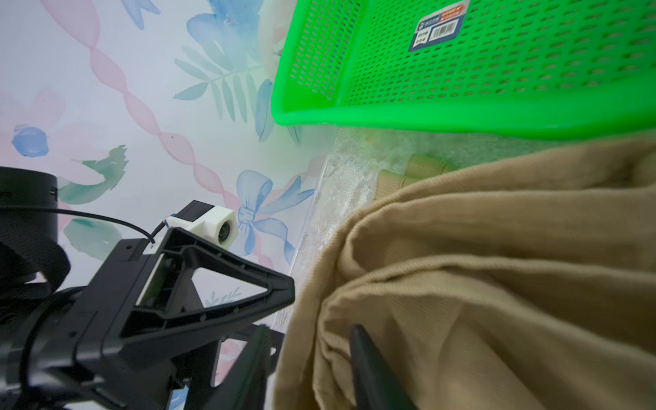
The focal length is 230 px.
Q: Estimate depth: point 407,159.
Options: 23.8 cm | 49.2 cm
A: 23.8 cm
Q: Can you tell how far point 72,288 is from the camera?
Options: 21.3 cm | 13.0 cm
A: 13.0 cm
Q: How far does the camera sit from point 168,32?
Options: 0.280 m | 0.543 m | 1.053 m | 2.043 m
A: 0.280 m
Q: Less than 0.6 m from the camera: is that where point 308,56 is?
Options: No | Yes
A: Yes
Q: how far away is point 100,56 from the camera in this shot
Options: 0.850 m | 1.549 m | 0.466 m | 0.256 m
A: 0.256 m
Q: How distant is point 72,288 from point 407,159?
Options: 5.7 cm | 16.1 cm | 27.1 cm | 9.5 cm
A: 27.1 cm
